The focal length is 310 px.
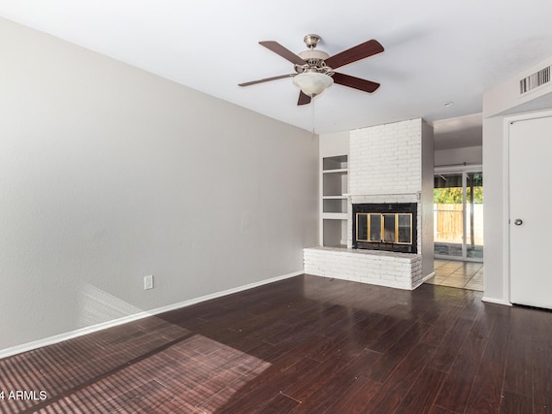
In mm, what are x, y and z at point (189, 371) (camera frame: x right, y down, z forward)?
(-603, 1158, 2188)

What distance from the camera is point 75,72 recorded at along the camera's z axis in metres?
2.80

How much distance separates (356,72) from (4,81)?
3.00m

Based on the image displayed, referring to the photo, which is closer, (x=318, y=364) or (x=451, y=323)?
(x=318, y=364)

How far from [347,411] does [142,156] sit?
2.90 meters

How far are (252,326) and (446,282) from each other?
328 cm

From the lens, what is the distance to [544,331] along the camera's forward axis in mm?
2762

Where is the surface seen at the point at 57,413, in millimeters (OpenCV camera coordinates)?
(-1221, 1159, 1778)

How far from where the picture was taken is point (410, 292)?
4139mm

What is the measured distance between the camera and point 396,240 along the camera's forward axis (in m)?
4.99

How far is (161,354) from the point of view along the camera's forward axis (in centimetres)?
246

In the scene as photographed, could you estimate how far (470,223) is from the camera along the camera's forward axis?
6.55 m

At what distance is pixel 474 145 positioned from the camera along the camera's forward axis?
260 inches

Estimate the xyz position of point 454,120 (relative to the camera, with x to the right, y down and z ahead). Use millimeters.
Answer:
(2865, -1384, 4826)

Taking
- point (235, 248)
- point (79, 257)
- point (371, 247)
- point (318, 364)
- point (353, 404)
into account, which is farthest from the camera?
point (371, 247)

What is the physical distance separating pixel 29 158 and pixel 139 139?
0.94m

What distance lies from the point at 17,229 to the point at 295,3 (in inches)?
106

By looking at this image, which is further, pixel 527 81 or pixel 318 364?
pixel 527 81

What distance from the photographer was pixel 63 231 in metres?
2.72

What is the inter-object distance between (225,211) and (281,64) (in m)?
1.97

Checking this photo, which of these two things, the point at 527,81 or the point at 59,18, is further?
the point at 527,81

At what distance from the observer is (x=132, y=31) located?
2547 millimetres

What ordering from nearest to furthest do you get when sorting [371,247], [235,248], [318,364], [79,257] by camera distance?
[318,364] → [79,257] → [235,248] → [371,247]
